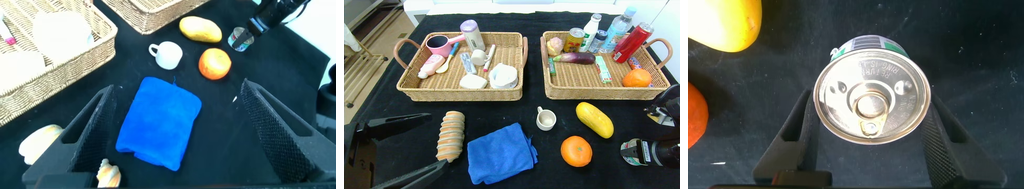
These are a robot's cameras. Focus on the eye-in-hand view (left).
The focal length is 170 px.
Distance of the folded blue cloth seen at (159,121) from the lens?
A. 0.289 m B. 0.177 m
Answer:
A
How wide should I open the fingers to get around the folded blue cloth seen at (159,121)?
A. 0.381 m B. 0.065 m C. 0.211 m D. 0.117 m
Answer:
D
